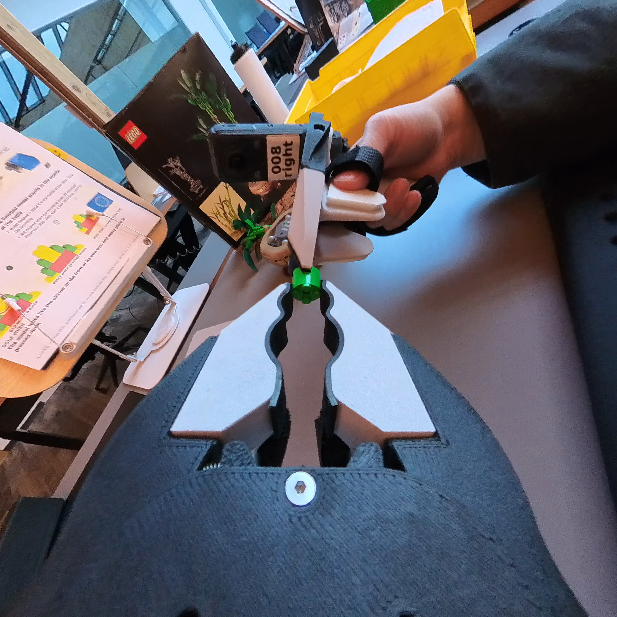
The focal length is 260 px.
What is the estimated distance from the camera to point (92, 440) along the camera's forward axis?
46.8cm

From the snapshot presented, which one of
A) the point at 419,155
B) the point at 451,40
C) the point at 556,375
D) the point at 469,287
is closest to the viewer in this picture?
the point at 556,375

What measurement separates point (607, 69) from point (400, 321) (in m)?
0.21

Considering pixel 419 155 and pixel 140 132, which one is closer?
pixel 419 155

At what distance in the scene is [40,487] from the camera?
2.13 m

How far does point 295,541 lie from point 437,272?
0.25m

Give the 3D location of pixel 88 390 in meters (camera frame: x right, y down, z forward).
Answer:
(-2.271, 0.849, 2.677)

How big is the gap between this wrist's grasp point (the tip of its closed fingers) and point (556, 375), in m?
0.17

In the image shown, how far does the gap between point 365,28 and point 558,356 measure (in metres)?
1.20

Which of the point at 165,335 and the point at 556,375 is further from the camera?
the point at 165,335

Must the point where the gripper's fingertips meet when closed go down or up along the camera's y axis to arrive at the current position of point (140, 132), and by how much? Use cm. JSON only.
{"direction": "up", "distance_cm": 23.4}

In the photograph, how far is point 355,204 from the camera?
157mm

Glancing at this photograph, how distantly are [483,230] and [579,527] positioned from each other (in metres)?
0.22

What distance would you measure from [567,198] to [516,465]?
199 millimetres

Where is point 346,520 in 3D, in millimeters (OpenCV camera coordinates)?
(7, 38, 46)

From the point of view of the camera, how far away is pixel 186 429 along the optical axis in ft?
0.21

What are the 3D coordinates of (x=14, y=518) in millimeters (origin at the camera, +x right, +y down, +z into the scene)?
(-406, 289, 357)

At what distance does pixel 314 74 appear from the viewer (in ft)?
2.72

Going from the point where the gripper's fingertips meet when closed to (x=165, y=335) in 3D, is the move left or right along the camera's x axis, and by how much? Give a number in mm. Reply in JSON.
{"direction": "left", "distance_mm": 279}

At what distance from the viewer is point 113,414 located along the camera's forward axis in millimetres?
479

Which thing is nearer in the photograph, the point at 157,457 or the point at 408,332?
the point at 157,457

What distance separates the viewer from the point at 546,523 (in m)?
0.13

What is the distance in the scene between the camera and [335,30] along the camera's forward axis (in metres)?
0.93

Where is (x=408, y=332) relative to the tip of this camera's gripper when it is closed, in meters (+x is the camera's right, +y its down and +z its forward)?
(0.091, 0.036, 0.081)

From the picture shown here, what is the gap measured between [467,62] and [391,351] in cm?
46.6

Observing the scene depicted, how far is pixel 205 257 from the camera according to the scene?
0.65m

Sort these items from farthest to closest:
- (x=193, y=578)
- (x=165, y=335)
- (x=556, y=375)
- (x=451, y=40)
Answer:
(x=165, y=335), (x=451, y=40), (x=556, y=375), (x=193, y=578)
